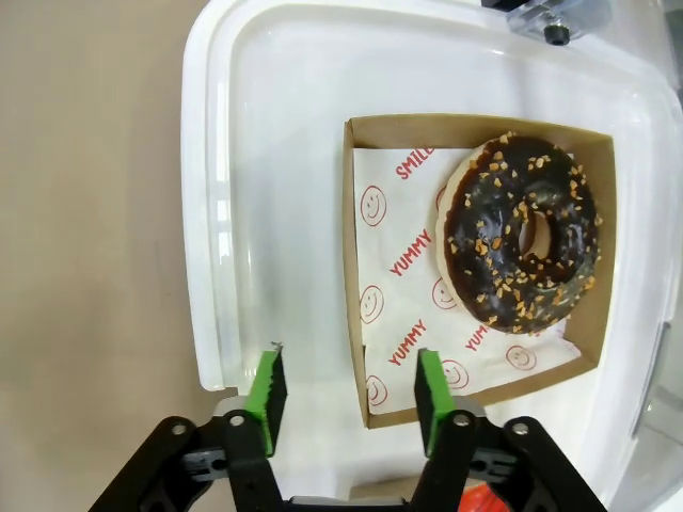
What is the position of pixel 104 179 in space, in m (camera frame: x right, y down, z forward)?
(-0.111, -0.039, 0.153)

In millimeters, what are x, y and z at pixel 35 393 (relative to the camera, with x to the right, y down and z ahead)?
(-176, 74, 163)

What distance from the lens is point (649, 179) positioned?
0.20m

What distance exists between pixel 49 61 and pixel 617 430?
0.45 m

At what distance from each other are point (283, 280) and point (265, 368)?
0.05 metres

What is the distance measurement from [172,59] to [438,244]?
149 mm

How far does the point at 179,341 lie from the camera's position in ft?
0.57

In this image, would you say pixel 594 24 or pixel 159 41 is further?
pixel 159 41

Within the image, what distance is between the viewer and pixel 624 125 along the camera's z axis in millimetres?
192

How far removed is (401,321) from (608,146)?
0.14m

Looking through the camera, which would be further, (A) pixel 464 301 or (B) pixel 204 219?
(A) pixel 464 301

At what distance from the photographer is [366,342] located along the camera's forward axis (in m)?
0.18

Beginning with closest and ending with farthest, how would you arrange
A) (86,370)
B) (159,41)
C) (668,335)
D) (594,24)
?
(594,24)
(159,41)
(86,370)
(668,335)

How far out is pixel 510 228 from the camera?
0.484 ft

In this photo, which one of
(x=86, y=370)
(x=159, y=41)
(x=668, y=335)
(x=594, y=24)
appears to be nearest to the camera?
(x=594, y=24)

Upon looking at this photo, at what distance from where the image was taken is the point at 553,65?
17.5 centimetres

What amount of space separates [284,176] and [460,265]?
0.08m

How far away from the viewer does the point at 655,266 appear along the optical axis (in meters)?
0.21

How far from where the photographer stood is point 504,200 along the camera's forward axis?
0.15 metres

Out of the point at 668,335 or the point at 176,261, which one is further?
the point at 668,335

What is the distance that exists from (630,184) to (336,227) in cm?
19.8

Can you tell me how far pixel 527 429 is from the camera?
9.3 centimetres

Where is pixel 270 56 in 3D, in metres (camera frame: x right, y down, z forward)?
(-0.030, -0.089, 0.147)
